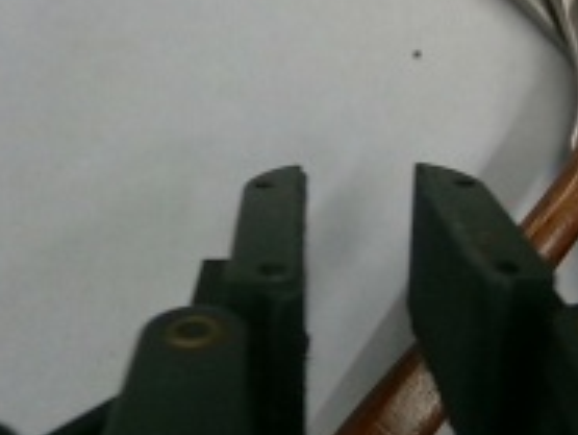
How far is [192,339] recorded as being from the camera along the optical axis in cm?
7.0

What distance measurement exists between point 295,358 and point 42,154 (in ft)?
0.248

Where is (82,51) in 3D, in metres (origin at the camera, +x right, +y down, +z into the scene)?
(-0.040, -0.032, 0.130)

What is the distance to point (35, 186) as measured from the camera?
128mm

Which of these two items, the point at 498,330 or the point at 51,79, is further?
the point at 51,79

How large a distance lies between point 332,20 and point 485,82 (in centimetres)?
3.3

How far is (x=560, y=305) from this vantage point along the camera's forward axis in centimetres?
7.4

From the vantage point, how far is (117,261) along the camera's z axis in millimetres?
128

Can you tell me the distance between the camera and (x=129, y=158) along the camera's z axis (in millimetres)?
129

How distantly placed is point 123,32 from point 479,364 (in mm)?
93

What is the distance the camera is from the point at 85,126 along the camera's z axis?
12.9 cm

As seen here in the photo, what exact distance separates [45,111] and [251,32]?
42 mm

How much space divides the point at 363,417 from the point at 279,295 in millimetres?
60

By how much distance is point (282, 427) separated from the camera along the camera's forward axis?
3.08 inches

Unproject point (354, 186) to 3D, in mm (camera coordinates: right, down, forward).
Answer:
(13, -6, 132)

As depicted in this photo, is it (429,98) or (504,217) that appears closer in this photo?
(504,217)

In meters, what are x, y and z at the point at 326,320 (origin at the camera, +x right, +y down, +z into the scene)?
(0.007, 0.019, 0.130)

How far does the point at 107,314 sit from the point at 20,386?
2.0cm

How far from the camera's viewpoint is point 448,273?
84mm

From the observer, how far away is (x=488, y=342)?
74 millimetres

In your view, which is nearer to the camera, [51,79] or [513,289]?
[513,289]
